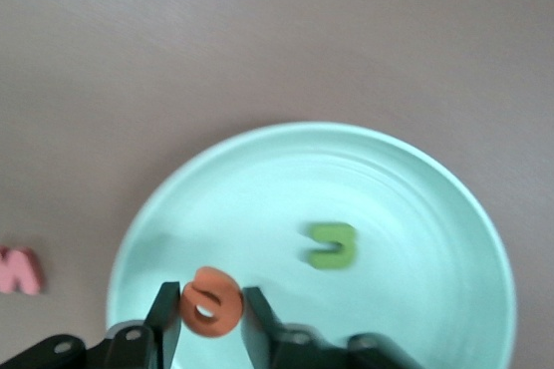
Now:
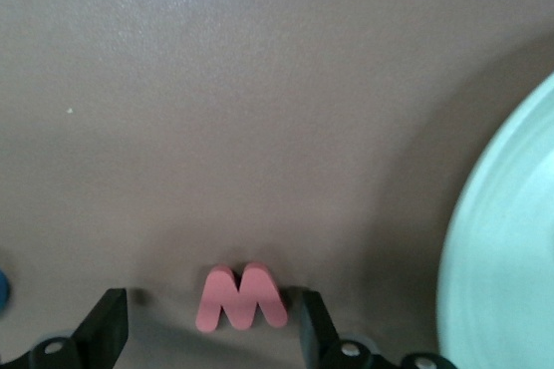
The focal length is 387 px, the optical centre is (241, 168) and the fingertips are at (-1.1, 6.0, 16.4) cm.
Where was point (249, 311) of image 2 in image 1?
[8, 281]
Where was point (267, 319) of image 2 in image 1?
[20, 288]
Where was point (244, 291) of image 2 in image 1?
[8, 267]
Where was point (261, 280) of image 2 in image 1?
[20, 261]
